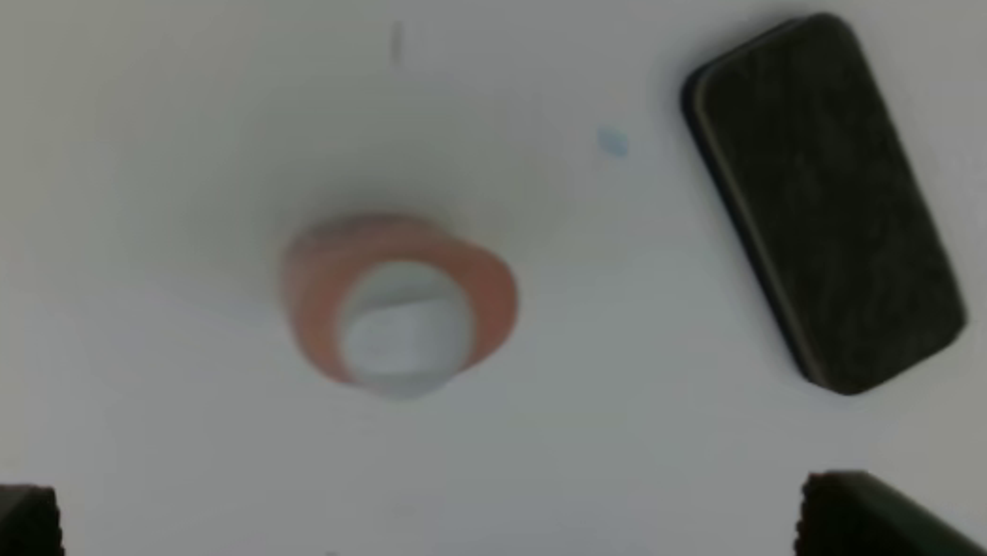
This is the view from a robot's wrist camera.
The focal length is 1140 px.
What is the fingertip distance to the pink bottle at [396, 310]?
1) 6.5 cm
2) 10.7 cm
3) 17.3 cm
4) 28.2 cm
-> 2
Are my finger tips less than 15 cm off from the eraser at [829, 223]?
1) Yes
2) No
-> 2
